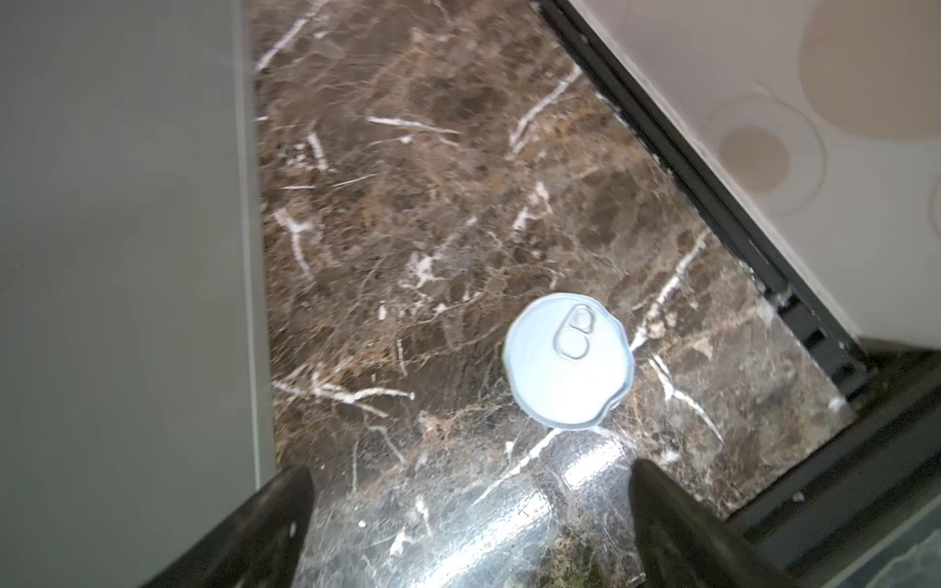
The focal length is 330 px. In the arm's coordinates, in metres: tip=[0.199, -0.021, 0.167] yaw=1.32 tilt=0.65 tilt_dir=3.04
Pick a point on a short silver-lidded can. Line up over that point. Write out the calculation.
Short silver-lidded can: pixel (570, 361)
Spot straight below the gripper: (491, 400)
Gap right in the image ≈ 0.051 m
Gap up in the image ≈ 0.028 m
Image right, in the arm's axes = (cos(yaw), sin(yaw)) = (cos(1.32), sin(1.32)) = (0.248, 0.969)
Image up, in the arm's axes = (-sin(yaw), cos(yaw)) = (-0.969, 0.248)
Move = gap right × image right + gap up × image up = 0.051 × (0.248, 0.969) + 0.028 × (-0.969, 0.248) = (-0.014, 0.056) m
Goal = tip + move = (0.199, -0.021) + (-0.014, 0.056) = (0.185, 0.035) m
Distance to move = √((-0.014)² + 0.056²) = 0.058 m
Lined up already (within 0.02 m)? 0.058 ≥ 0.02, so no
